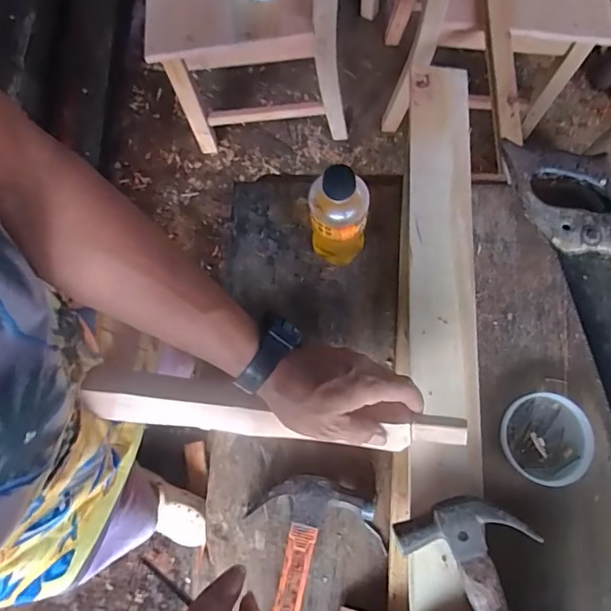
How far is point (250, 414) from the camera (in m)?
0.462
